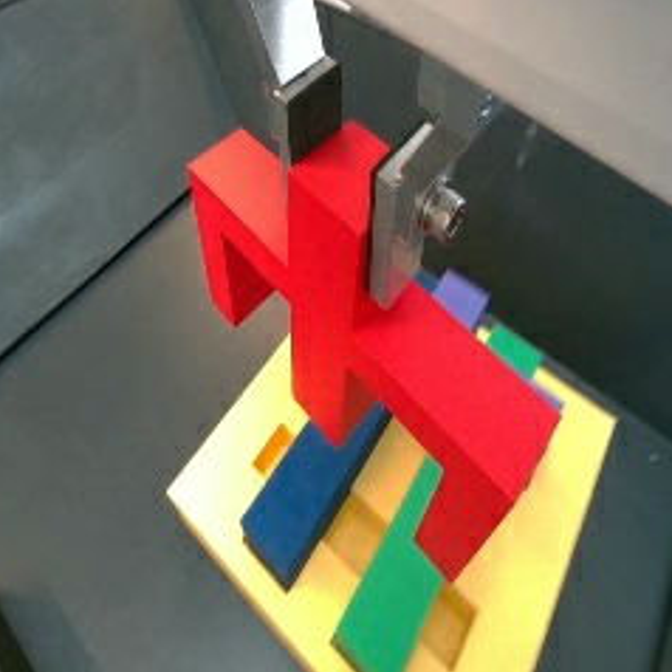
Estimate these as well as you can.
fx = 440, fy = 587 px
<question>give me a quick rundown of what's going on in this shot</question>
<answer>A two-finger gripper is holding a red branched block by its upright center post. Below it is a pale yellow base with slots and recesses, with blue, green and purple pieces on it. The surroundings are dark grey panels.</answer>
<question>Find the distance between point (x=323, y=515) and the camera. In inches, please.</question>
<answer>10.6 in.</answer>
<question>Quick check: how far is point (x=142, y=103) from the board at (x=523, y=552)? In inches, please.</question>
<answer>19.6 in.</answer>
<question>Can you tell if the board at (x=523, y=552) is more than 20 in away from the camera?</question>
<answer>No.</answer>
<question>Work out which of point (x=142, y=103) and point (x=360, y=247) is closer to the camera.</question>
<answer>Point (x=360, y=247).</answer>
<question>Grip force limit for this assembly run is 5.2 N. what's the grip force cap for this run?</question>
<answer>5.2 N</answer>
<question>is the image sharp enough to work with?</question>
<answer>It's usable but a bit soft, with the far end of the base looking blurrier.</answer>
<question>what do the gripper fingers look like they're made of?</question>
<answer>Bare metal</answer>
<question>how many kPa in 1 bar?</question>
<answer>100 kPa</answer>
